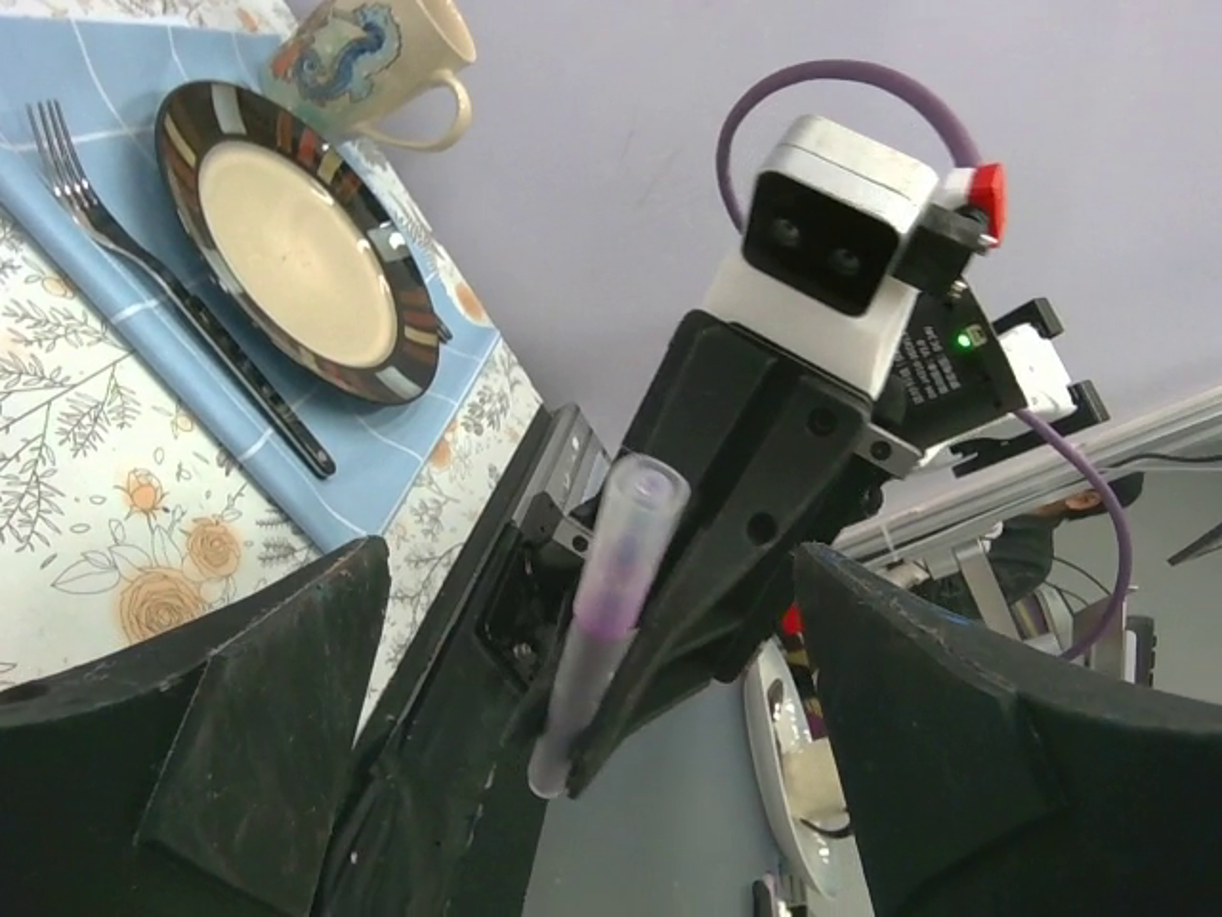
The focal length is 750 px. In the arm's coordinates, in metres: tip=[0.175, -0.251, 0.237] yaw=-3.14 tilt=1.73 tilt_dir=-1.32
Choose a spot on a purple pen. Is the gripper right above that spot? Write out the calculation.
Purple pen: pixel (642, 505)
Going straight down, the gripper lands: left of the picture
Error right in the picture ~ -0.015 m (as if seen from straight overhead; perspective puts the point's pixel right of the landing spot)
Error up in the picture ~ -0.015 m
Picture right, in the arm's axes = (cos(yaw), sin(yaw)) = (cos(-3.14), sin(-3.14)) = (-1.000, -0.002)
Picture up, in the arm's axes = (-sin(yaw), cos(yaw)) = (0.002, -1.000)
Move = error right * picture right + error up * picture up = -0.015 * (-1.000, -0.002) + (-0.015) * (0.002, -1.000) = (0.015, 0.015) m
Goal = tip + move = (0.175, -0.251) + (0.015, 0.015) = (0.190, -0.236) m
Length of the move = sqrt(0.015**2 + 0.015**2) = 0.021 m
Lined up (within 0.02 m)? 0.021 >= 0.02, so no
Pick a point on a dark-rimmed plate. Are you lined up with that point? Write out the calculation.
Dark-rimmed plate: pixel (205, 115)
Going straight down, the gripper lands: left of the picture
Error right in the picture ~ -0.147 m (as if seen from straight overhead; perspective puts the point's pixel right of the landing spot)
Error up in the picture ~ 0.355 m
Picture right, in the arm's axes = (cos(yaw), sin(yaw)) = (cos(-3.14), sin(-3.14)) = (-1.000, -0.002)
Picture up, in the arm's axes = (-sin(yaw), cos(yaw)) = (0.002, -1.000)
Move = error right * picture right + error up * picture up = -0.147 * (-1.000, -0.002) + 0.355 * (0.002, -1.000) = (0.148, -0.355) m
Goal = tip + move = (0.175, -0.251) + (0.148, -0.355) = (0.323, -0.606) m
Length of the move = sqrt(0.148**2 + (-0.355)**2) = 0.385 m
Lined up (within 0.02 m)? 0.385 >= 0.02, so no
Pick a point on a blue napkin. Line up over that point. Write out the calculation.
Blue napkin: pixel (107, 71)
Going straight down, the gripper lands: left of the picture
Error right in the picture ~ -0.188 m (as if seen from straight overhead; perspective puts the point's pixel right of the landing spot)
Error up in the picture ~ 0.332 m
Picture right, in the arm's axes = (cos(yaw), sin(yaw)) = (cos(-3.14), sin(-3.14)) = (-1.000, -0.002)
Picture up, in the arm's axes = (-sin(yaw), cos(yaw)) = (0.002, -1.000)
Move = error right * picture right + error up * picture up = -0.188 * (-1.000, -0.002) + 0.332 * (0.002, -1.000) = (0.189, -0.332) m
Goal = tip + move = (0.175, -0.251) + (0.189, -0.332) = (0.364, -0.583) m
Length of the move = sqrt(0.189**2 + (-0.332)**2) = 0.382 m
Lined up to begin with (within 0.02 m)? 0.382 >= 0.02, so no
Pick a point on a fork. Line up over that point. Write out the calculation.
Fork: pixel (73, 191)
Going straight down, the gripper lands: left of the picture
Error right in the picture ~ -0.144 m (as if seen from straight overhead; perspective puts the point's pixel right of the landing spot)
Error up in the picture ~ 0.243 m
Picture right, in the arm's axes = (cos(yaw), sin(yaw)) = (cos(-3.14), sin(-3.14)) = (-1.000, -0.002)
Picture up, in the arm's axes = (-sin(yaw), cos(yaw)) = (0.002, -1.000)
Move = error right * picture right + error up * picture up = -0.144 * (-1.000, -0.002) + 0.243 * (0.002, -1.000) = (0.144, -0.243) m
Goal = tip + move = (0.175, -0.251) + (0.144, -0.243) = (0.319, -0.494) m
Length of the move = sqrt(0.144**2 + (-0.243)**2) = 0.282 m
Lined up to begin with (within 0.02 m)? 0.282 >= 0.02, so no
